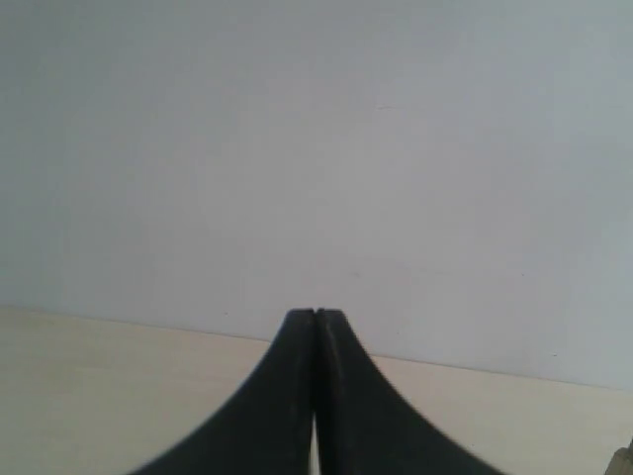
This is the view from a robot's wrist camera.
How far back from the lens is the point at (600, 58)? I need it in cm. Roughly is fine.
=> 58
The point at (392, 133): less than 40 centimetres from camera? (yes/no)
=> no
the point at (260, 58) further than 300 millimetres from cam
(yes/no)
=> yes
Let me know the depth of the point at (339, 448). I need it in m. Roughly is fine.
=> 0.07
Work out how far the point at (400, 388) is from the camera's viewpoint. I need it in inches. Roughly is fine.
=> 26
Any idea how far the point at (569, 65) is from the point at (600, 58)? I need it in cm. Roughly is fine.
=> 4
